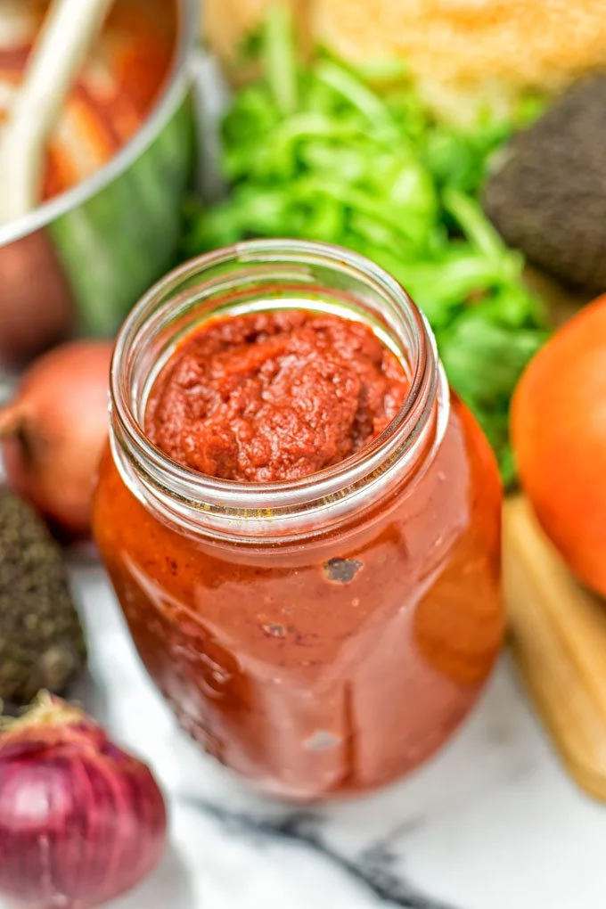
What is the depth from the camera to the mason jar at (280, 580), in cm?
38.3
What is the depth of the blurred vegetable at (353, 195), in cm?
52.6
